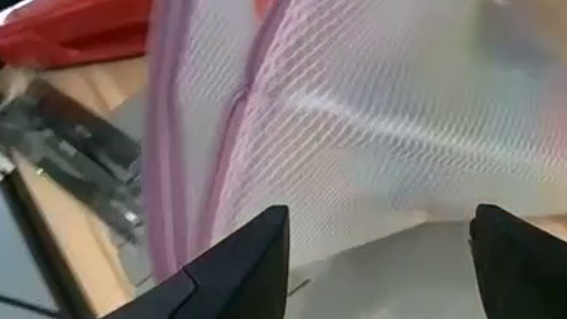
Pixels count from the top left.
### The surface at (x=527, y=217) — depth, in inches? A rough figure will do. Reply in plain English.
The depth of the surface at (x=527, y=217) is 10 in.

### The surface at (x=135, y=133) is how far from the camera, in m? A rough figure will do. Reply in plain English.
The surface at (x=135, y=133) is at a depth of 0.37 m.

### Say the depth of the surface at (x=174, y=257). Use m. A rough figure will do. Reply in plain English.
From the viewpoint of this photo, the surface at (x=174, y=257) is 0.20 m away.

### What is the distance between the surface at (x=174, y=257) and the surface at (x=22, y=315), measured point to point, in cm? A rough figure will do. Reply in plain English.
The direct distance between the surface at (x=174, y=257) and the surface at (x=22, y=315) works out to 21 cm.

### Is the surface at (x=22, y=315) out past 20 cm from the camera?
Yes

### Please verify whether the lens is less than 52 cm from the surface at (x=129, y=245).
Yes

